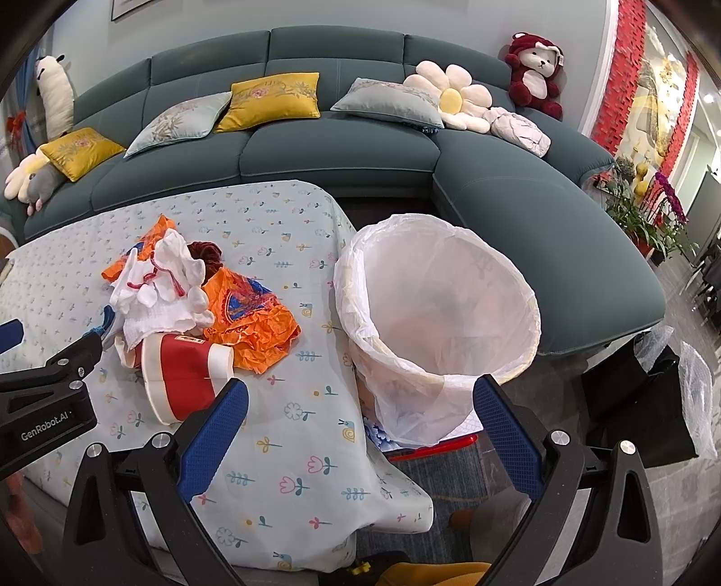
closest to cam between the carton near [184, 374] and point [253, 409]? The carton near [184, 374].
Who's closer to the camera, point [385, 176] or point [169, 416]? Point [169, 416].
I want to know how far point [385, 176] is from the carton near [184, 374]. 89.5 cm.
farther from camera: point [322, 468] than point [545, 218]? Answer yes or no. No.
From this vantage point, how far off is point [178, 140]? 76.9 cm.
